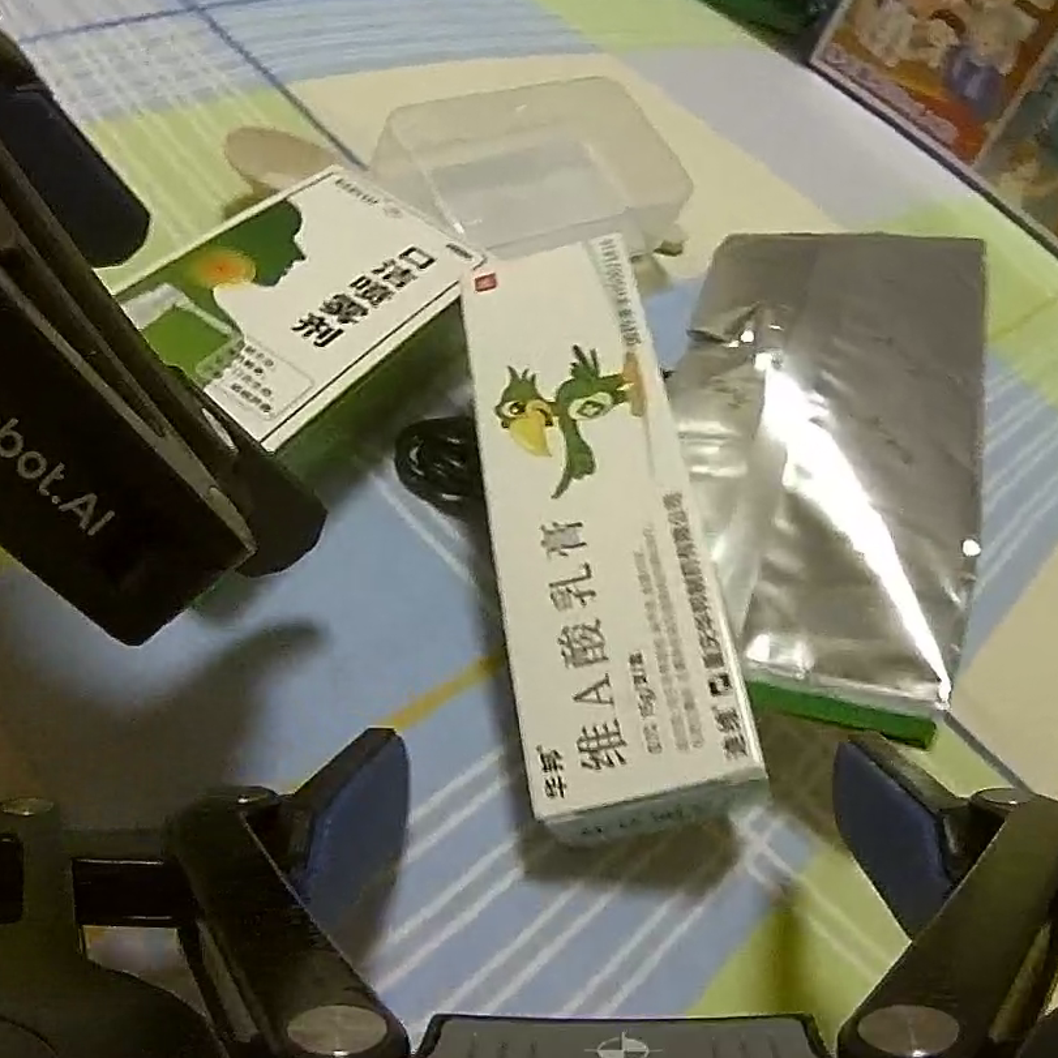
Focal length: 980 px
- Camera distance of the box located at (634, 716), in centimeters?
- 16.1 centimeters
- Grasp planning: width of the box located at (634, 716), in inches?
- 1.5 inches
